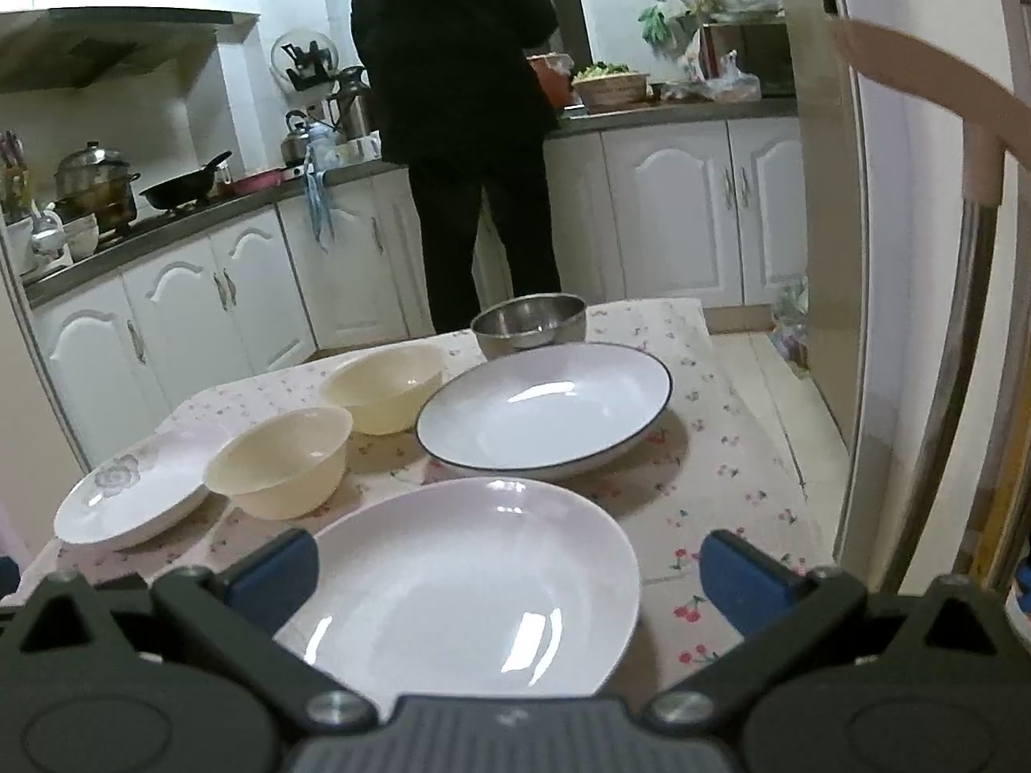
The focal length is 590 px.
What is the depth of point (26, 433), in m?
0.742
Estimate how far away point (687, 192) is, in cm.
151.8
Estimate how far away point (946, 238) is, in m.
0.360
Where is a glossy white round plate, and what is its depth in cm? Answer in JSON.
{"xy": [148, 486], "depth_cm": 38.9}
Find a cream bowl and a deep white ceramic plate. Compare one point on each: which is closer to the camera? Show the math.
Cream bowl: pixel (288, 486), depth ≈ 30.8 cm
Deep white ceramic plate: pixel (556, 411), depth ≈ 36.5 cm
Compare the depths: 30.8 < 36.5
Closer to the camera: cream bowl
